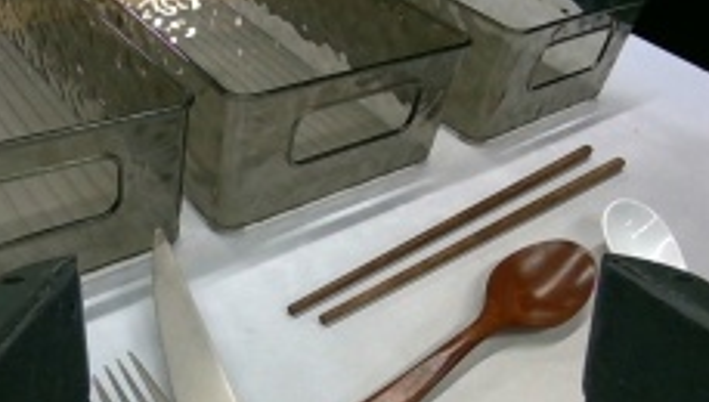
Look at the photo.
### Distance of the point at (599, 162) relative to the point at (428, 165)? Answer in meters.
0.122 meters.

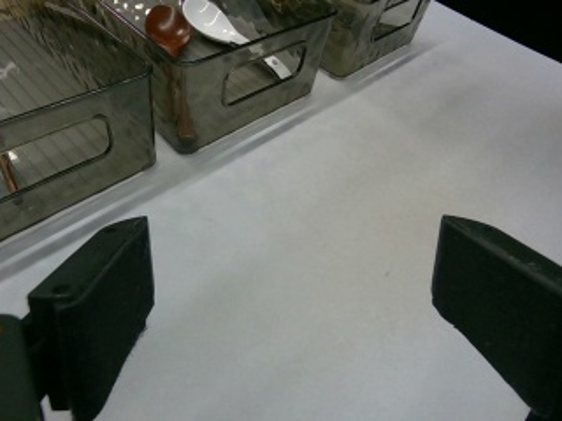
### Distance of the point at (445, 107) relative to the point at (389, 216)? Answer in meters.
0.170 meters.

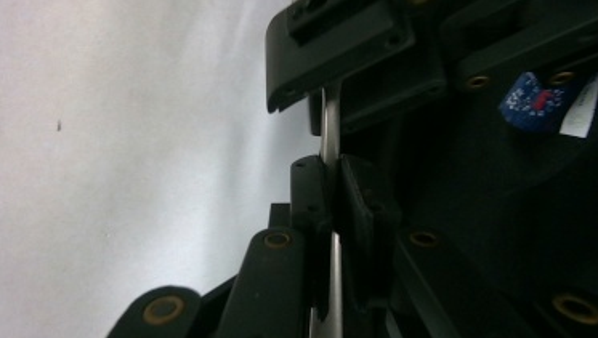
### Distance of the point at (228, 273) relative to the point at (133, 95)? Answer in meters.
0.086 meters.

